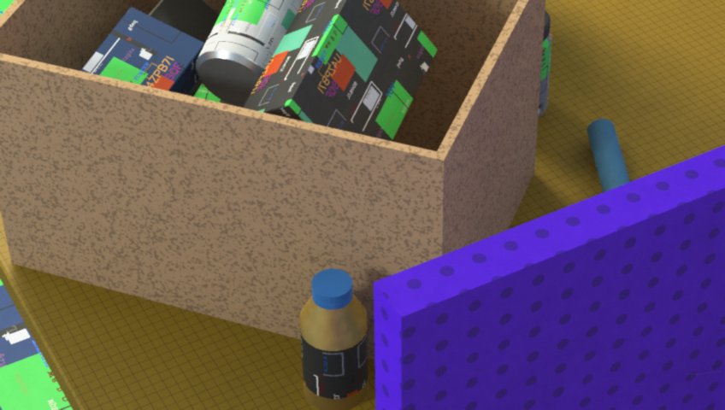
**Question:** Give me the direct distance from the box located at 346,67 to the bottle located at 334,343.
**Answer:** About 21 centimetres.

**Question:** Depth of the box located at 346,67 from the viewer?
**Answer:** About 129 centimetres.

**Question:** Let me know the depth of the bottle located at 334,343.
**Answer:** About 126 centimetres.

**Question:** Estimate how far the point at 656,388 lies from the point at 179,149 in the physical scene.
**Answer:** About 64 centimetres.

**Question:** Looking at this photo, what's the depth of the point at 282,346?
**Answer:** About 136 centimetres.

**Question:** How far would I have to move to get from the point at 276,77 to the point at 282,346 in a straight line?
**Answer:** About 22 centimetres.

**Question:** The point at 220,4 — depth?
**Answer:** About 151 centimetres.

